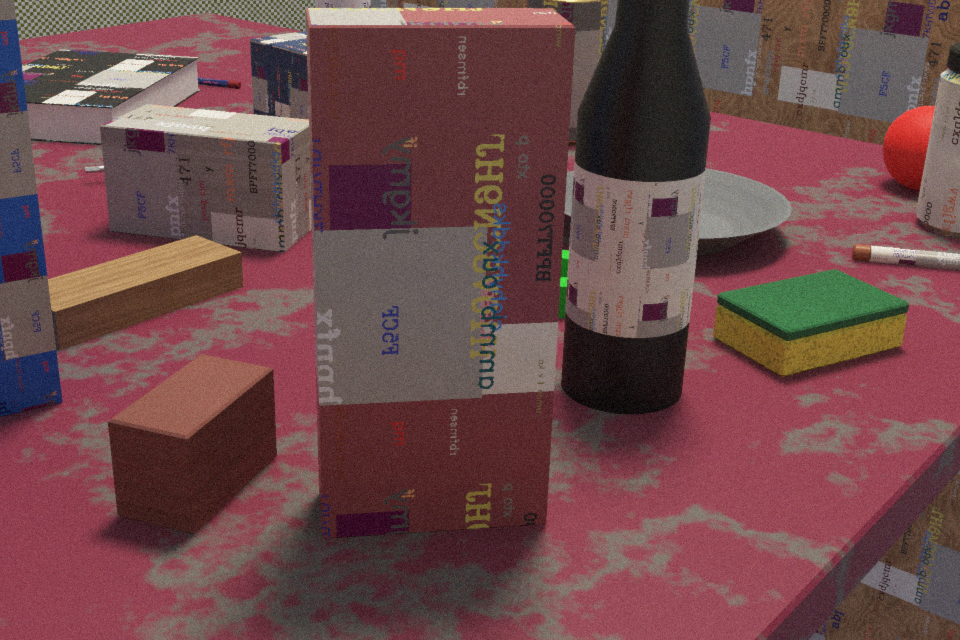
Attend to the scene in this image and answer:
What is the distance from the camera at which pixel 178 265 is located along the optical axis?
26.97 inches

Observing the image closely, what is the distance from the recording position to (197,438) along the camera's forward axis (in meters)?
0.47

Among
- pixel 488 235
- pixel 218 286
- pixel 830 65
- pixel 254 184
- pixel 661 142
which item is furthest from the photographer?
pixel 830 65

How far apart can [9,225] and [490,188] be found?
0.23m

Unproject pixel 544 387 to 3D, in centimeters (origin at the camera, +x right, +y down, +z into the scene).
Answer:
(2.5, 2.6, 46.8)

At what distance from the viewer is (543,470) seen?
19.03 inches

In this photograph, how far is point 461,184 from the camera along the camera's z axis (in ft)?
1.41

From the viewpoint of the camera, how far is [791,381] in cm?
62.2

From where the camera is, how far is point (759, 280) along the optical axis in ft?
2.46

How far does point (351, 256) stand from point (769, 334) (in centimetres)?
27.4

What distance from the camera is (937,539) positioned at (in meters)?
1.35

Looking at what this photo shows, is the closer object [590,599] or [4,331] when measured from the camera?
[590,599]

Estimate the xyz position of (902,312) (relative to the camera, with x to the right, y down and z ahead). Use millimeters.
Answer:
(224, -4, 651)

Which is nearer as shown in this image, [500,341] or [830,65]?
[500,341]

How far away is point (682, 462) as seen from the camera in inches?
21.39

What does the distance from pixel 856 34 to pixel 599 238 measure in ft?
2.61

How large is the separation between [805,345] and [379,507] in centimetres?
25.7

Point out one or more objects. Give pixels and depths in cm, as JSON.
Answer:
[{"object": "block", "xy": [193, 442], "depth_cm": 46.7}, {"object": "sponge", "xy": [809, 321], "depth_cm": 62.5}]
